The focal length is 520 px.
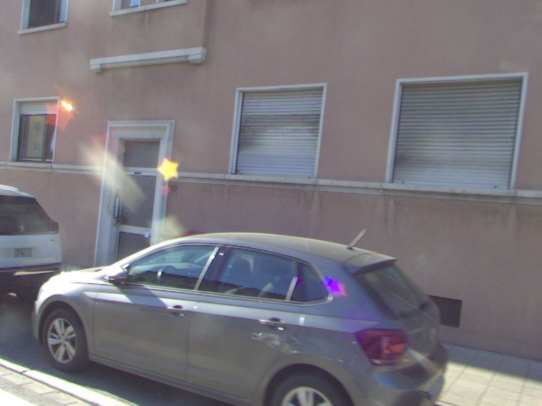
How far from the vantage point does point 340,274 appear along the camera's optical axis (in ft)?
12.3

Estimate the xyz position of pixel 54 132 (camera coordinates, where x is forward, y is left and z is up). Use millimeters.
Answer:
(11562, 4867, 1535)

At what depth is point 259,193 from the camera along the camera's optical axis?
896 cm

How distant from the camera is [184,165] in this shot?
385 inches

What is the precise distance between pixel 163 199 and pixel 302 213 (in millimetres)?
2911

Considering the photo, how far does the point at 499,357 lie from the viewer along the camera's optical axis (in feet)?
22.4

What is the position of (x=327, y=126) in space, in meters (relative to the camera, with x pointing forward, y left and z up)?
(8.45, -0.86, 1.14)

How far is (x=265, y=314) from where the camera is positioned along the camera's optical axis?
3.77m

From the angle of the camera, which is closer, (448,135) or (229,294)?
(229,294)

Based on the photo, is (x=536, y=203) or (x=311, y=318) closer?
(x=311, y=318)

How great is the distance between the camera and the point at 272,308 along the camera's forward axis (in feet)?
12.4

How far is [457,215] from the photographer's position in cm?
745

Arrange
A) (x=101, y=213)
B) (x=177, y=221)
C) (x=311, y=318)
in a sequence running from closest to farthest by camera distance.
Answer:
1. (x=311, y=318)
2. (x=177, y=221)
3. (x=101, y=213)

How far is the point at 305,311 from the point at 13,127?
1122 cm

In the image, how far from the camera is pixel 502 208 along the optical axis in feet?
23.6

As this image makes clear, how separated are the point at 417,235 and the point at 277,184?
2409mm

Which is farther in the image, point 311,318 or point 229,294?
point 229,294

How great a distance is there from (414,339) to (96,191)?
8668 mm

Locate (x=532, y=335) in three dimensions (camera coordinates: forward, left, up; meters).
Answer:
(6.87, -3.31, -1.63)

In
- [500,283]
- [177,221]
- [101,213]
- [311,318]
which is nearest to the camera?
[311,318]

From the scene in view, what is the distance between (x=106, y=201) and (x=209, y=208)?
103 inches

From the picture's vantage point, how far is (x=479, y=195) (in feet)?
23.9

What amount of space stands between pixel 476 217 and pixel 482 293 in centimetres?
99
